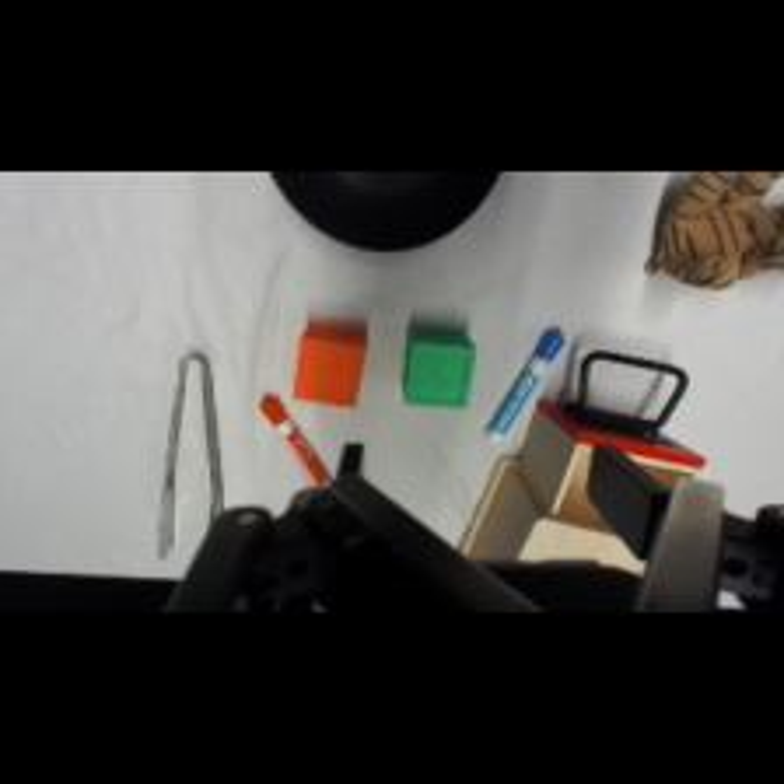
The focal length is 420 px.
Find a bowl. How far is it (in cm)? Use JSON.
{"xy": [386, 201], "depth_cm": 34.9}
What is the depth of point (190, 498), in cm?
46.1
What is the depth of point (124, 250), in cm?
36.4
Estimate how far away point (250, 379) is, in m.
0.413
